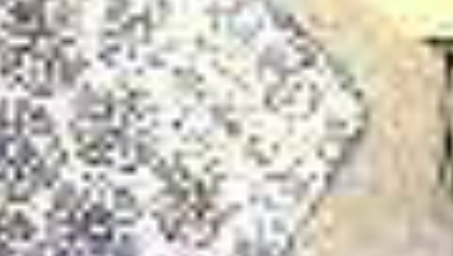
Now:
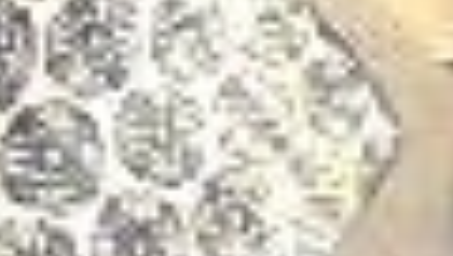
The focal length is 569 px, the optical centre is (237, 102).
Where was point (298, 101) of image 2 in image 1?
[253, 85]
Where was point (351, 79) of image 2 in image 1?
[308, 61]
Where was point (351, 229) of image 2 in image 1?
[317, 205]
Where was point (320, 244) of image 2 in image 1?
[285, 221]
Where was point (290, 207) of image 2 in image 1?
[250, 185]
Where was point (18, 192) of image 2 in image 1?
out of view
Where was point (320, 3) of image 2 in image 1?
out of view
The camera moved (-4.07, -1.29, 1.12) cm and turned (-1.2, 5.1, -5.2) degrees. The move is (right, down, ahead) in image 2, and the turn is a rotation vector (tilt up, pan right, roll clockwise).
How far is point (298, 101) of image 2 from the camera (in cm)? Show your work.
In image 1: (253, 85)
Lens distortion: small
With the camera's turn undone = (253, 85) rotated by (1.2, -5.1, 5.2) degrees = (204, 72)
Shift in x = 204 - 298 = -94 px
Pixels from centre = 204 - 237 = -33 px
Depth = (focal length × move right - pixels from centre × move ahead) / shift = (569 × (-4.07) - (-33) × 1.12) / (-94) = (-2315.83 - (-36.96)) / (-94) = -2278.87 / (-94) = 24.2 cm
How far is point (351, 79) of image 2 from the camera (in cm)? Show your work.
In image 1: (308, 61)
Lens distortion: small
With the camera's turn undone = (308, 61) rotated by (1.2, -5.1, 5.2) degrees = (261, 54)
Shift in x = 261 - 351 = -90 px
Pixels from centre = 261 - 237 = 24 px
Depth = (focal length × move right - pixels from centre × move ahead) / shift = (569 × (-4.07) - 24 × 1.12) / (-90) = (-2315.83 - 26.88) / (-90) = -2342.71 / (-90) = 26.0 cm
